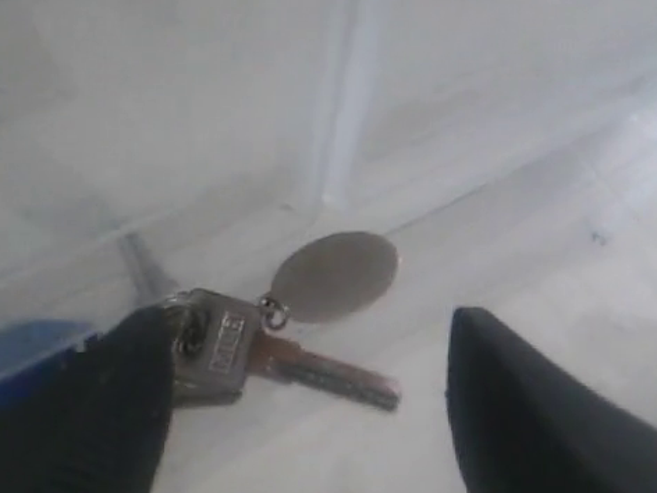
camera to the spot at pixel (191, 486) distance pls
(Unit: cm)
Approximately 25.6 centimeters
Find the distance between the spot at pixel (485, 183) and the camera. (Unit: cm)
Approximately 32.9 centimeters
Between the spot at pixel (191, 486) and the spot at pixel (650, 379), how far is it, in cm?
Approximately 18.8 centimeters
